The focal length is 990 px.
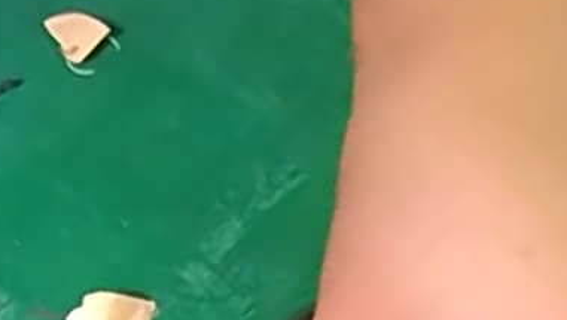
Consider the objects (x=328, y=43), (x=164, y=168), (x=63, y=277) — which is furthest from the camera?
(x=328, y=43)

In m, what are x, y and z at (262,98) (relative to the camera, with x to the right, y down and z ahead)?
(-0.028, -0.082, 1.323)

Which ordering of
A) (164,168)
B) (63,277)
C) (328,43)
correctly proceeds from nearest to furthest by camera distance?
(63,277)
(164,168)
(328,43)

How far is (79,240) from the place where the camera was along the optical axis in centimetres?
116.2

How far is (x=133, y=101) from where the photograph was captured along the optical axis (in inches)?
52.37

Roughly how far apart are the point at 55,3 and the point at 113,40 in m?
0.139

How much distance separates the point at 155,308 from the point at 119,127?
0.998 ft

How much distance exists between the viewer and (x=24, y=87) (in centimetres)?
133.6

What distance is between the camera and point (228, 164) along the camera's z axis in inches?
49.09

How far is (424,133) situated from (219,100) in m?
1.191

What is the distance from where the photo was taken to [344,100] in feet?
4.250

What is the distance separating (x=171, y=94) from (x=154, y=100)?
2.7cm

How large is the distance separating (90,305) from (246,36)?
0.487 m

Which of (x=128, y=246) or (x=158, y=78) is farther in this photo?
(x=158, y=78)

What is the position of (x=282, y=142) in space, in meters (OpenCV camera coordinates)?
(-0.002, -0.023, 1.268)

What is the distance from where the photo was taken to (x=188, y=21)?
4.707ft

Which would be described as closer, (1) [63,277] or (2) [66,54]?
(1) [63,277]

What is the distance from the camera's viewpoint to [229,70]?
4.454ft

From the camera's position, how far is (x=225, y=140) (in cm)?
128.1

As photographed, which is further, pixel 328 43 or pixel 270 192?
pixel 328 43

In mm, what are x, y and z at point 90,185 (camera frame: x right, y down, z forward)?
(-244, 32, 1231)

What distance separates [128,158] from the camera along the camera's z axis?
4.142 ft

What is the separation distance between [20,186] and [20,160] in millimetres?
46
